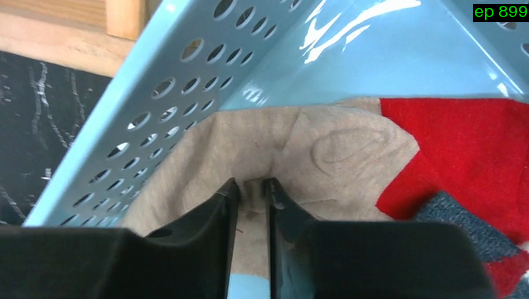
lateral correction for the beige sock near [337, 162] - right
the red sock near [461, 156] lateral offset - right 10 cm
